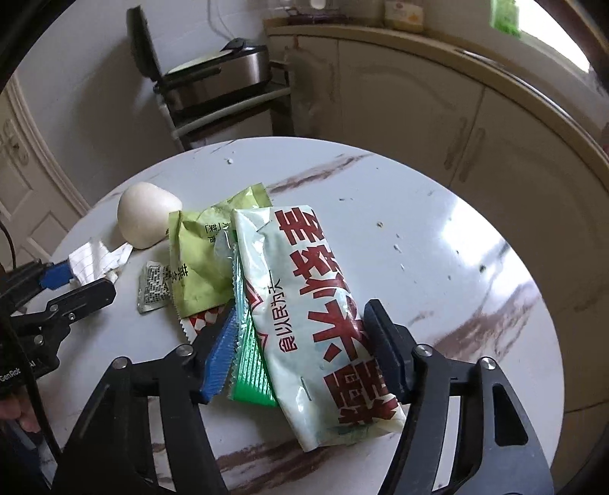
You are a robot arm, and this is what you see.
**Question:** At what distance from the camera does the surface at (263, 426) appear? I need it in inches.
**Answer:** approximately 3.5 inches

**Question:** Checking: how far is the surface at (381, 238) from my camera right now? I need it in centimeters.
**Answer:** approximately 14.2 centimeters

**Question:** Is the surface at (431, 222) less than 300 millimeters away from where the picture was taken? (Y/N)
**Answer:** Y

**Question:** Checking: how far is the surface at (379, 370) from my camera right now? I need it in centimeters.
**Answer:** approximately 8.3 centimeters

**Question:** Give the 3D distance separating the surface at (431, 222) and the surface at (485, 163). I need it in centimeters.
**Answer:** approximately 35.5 centimeters

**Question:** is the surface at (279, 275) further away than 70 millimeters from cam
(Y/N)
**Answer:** Y

